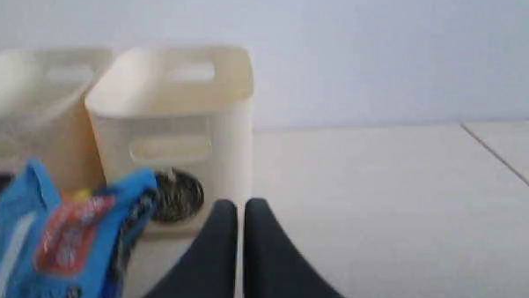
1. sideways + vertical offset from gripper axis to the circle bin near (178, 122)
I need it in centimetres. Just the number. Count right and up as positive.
[-6.2, -8.4]
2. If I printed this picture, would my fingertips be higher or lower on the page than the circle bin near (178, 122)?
Lower
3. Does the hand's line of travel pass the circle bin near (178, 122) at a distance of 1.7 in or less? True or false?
False
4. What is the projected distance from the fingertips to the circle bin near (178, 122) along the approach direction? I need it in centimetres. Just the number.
29.0
